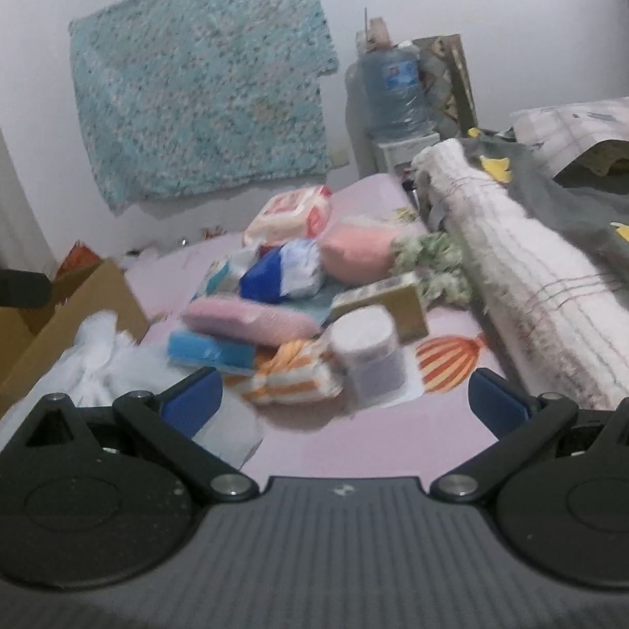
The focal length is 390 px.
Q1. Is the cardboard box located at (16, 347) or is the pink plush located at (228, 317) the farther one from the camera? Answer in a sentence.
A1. Of the two, the cardboard box located at (16, 347) and the pink plush located at (228, 317), the farther is the cardboard box.

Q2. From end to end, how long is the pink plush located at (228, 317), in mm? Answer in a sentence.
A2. A ruler laid along the pink plush located at (228, 317) would read about 109 millimetres.

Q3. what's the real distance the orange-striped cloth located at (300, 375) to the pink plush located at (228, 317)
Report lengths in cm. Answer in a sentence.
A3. A string stretched from the orange-striped cloth located at (300, 375) to the pink plush located at (228, 317) would measure 6.9 centimetres.

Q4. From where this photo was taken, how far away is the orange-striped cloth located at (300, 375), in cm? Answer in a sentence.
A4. The orange-striped cloth located at (300, 375) sits 27.5 centimetres from the camera.

